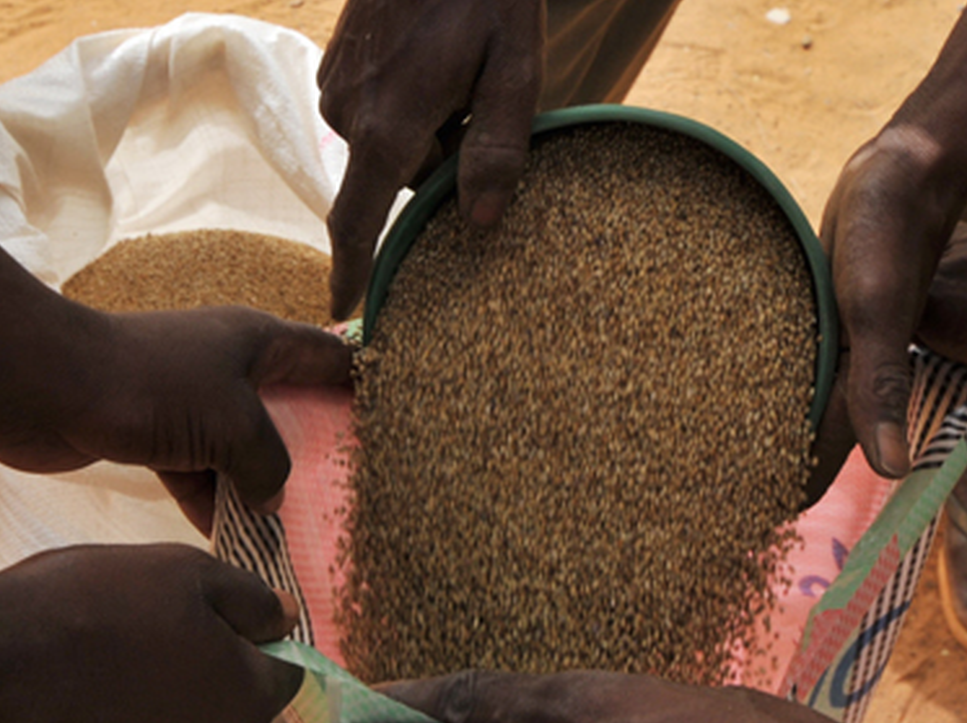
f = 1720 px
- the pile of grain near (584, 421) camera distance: 72.3 cm
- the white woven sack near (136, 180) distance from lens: 111.9 cm
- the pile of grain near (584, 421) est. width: 24.6 cm
